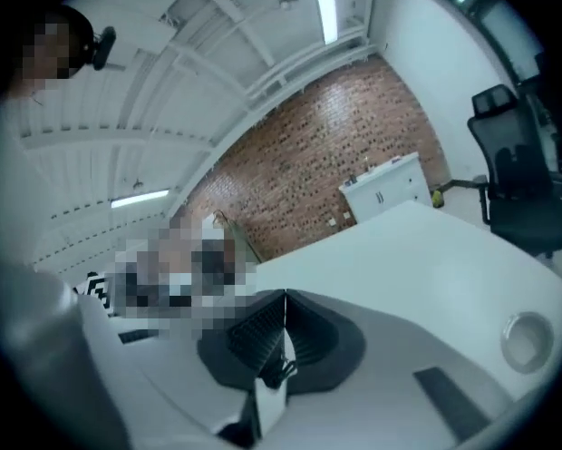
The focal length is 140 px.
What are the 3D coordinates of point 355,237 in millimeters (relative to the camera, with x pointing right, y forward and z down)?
(239, 405, 40)

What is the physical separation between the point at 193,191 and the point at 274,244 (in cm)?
225.7

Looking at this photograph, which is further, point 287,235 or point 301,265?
point 287,235

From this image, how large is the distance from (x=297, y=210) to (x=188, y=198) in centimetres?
268.0

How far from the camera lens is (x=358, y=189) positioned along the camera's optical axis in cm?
136.3

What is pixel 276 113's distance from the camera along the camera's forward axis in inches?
70.64

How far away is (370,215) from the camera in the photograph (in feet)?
4.585

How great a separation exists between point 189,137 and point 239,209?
1584 mm

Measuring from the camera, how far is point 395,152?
1.403m

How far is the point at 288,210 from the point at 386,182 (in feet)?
4.681

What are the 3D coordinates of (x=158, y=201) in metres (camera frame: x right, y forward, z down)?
(-3.319, 2.971, -0.612)

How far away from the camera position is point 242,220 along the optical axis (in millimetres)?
2584

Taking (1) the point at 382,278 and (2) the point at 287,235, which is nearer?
(1) the point at 382,278

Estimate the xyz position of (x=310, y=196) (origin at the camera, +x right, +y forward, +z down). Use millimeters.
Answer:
(445, 2019, -432)

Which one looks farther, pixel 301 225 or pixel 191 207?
pixel 191 207

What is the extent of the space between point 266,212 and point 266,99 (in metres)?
1.876

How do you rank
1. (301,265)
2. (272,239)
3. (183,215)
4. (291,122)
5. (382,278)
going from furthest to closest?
(183,215)
(272,239)
(291,122)
(301,265)
(382,278)

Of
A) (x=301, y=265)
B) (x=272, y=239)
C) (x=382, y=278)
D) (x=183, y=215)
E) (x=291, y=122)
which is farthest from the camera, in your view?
(x=183, y=215)

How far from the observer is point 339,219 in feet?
6.437

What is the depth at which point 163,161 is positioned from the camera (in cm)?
196.2

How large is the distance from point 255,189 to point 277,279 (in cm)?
206.3

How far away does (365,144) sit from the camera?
5.016 ft

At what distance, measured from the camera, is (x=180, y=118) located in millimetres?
1425
